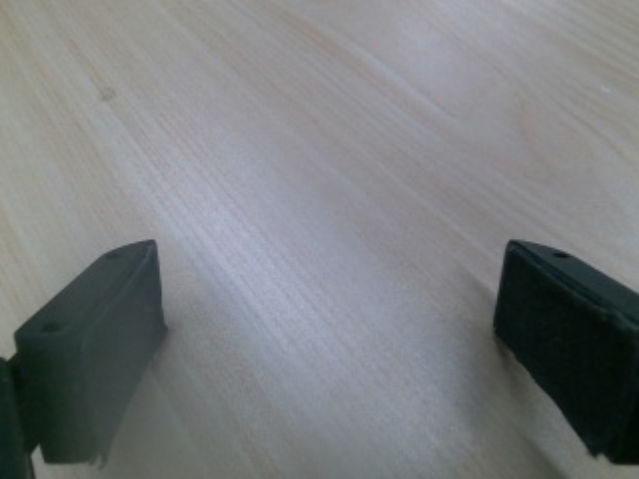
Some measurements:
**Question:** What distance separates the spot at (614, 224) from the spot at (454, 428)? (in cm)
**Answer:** About 7 cm

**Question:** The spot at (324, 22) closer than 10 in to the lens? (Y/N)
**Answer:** Y

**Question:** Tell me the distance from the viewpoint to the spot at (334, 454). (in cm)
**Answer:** About 9 cm

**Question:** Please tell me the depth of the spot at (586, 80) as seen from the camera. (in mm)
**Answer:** About 148 mm

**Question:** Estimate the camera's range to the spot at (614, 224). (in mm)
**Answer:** About 122 mm

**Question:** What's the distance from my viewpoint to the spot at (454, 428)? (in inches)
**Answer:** About 4 in

